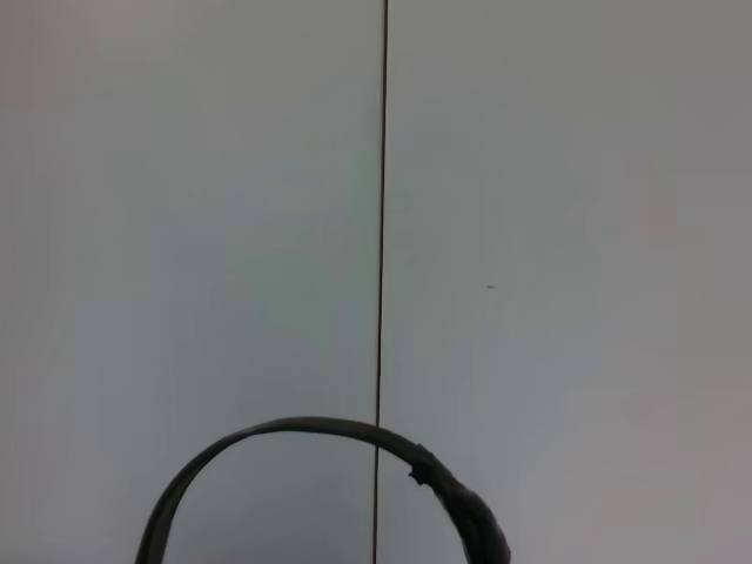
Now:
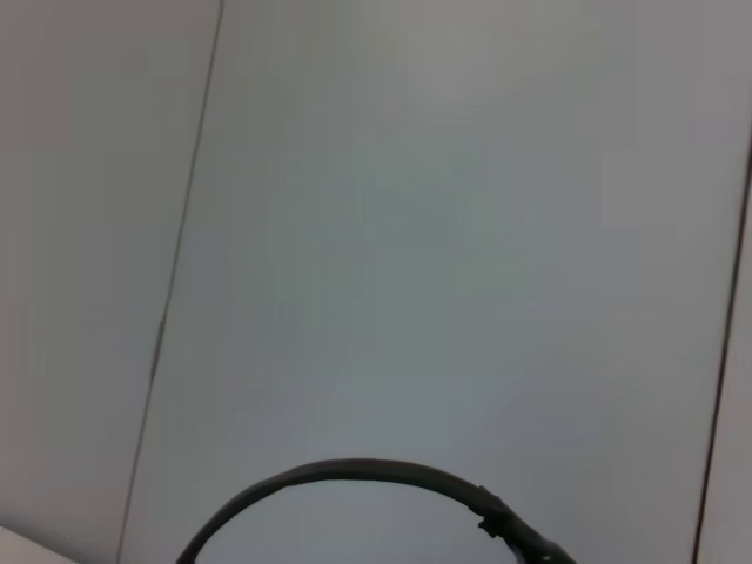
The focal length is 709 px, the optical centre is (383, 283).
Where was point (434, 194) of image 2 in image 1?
[128, 129]
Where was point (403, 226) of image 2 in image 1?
[102, 161]
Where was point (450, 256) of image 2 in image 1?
[152, 184]
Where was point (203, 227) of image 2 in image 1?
out of view
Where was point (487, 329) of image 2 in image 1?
[195, 245]
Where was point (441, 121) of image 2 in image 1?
[125, 60]
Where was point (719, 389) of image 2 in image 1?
[380, 264]
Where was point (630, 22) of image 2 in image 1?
out of view
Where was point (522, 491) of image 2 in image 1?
[242, 376]
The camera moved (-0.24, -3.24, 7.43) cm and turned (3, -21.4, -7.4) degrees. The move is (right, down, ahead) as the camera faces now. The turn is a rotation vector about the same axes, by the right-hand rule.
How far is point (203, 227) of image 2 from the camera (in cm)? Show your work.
Same point in image 1: out of view, so can't triangulate
Estimated depth ~ 54.3 cm
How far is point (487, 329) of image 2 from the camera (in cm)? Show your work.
Same point in image 1: (195, 245)
Lens distortion: small
With the camera's turn undone = (195, 245) rotated by (-3, 21.4, 7.4) degrees = (468, 277)
Shift in y = 277 - 329 = -52 px
Pixels from centre = 277 - 283 = -6 px
Depth = (focal length * move down - pixels from centre * move ahead) / shift = (709 * (-3.24) - (-6) * 7.43) / (-52) = (-2297.16 - (-44.58)) / (-52) = -2252.58 / (-52) = 43.3 cm
